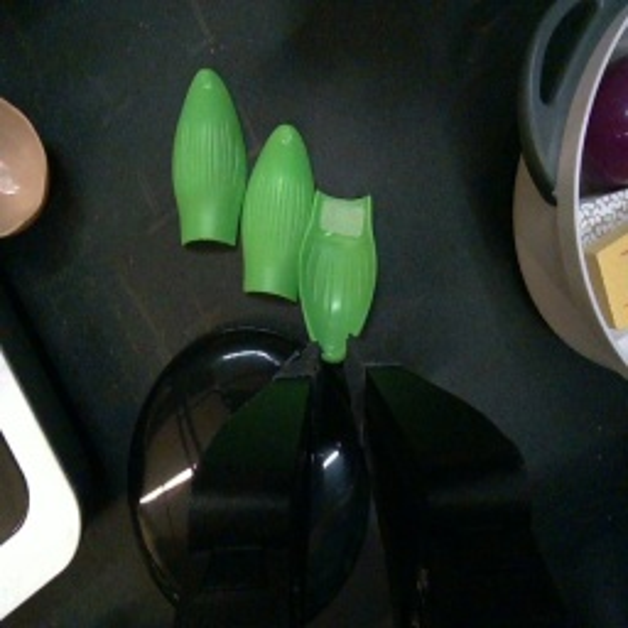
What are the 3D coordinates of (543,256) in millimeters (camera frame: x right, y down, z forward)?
(88, -16, 148)

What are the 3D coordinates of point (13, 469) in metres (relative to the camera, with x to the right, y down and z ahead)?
(-0.127, 0.050, 0.160)

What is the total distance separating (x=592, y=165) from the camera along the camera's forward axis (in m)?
0.148

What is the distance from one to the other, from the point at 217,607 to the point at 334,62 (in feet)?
0.539

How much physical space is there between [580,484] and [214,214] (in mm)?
194

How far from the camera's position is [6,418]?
0.512ft

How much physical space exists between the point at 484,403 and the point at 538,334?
34 millimetres

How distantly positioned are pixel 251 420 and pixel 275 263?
0.082 m

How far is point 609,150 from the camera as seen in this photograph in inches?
5.59

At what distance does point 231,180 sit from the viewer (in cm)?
16.9

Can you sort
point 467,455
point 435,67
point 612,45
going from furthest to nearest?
point 435,67 > point 612,45 > point 467,455

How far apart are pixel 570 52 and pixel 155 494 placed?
204 millimetres

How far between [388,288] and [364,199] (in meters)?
0.032

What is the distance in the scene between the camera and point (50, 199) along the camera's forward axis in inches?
6.98

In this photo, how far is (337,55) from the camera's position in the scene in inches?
6.77

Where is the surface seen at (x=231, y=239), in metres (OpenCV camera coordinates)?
(-0.038, -0.024, 0.172)

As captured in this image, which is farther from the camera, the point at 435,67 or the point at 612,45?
the point at 435,67

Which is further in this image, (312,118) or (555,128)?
(312,118)

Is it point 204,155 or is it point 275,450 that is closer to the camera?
point 275,450

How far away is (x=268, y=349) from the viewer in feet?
0.549

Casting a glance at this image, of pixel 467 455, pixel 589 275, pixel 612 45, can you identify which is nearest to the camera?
pixel 467 455

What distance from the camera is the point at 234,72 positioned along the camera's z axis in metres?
0.173

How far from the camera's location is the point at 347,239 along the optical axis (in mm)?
163
